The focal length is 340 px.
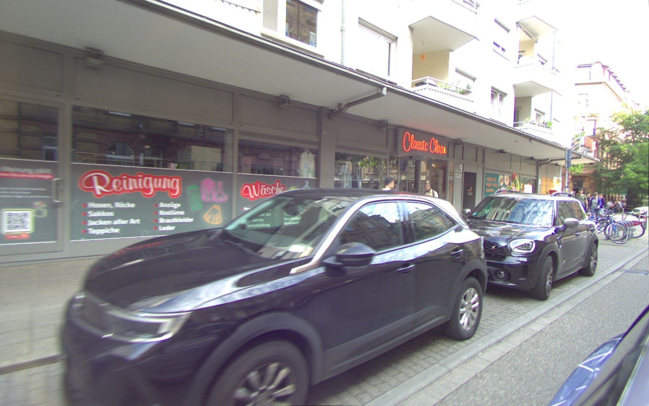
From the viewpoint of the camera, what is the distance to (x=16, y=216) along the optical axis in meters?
5.12

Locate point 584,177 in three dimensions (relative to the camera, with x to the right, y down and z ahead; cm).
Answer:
(3386, -266, 4304)

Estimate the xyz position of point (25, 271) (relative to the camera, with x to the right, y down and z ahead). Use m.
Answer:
(-4.33, 1.01, 4.93)

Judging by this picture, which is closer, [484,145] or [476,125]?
[476,125]

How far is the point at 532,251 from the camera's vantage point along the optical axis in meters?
4.90

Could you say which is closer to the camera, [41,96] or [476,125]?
[41,96]

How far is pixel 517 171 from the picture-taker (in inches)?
666

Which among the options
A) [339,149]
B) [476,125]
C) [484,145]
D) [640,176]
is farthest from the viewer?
[640,176]

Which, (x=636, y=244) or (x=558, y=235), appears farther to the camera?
(x=636, y=244)

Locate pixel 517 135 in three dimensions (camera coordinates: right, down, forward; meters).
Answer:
(7.64, -2.35, 12.97)

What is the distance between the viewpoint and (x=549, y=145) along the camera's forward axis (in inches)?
604

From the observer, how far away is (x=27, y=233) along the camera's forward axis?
5.22 meters

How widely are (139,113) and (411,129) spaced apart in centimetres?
810

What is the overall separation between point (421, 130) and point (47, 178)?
33.0ft

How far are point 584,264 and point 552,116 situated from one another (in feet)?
51.6

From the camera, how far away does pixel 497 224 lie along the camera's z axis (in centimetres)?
542

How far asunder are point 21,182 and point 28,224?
640 millimetres

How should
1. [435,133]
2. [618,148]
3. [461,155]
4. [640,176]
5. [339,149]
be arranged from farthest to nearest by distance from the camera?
1. [618,148]
2. [640,176]
3. [461,155]
4. [435,133]
5. [339,149]

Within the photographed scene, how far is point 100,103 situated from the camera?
573 centimetres

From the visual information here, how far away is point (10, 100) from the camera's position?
196 inches

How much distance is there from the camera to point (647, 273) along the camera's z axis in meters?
6.97

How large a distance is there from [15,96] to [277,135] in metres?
4.61

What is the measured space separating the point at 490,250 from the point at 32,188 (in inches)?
282
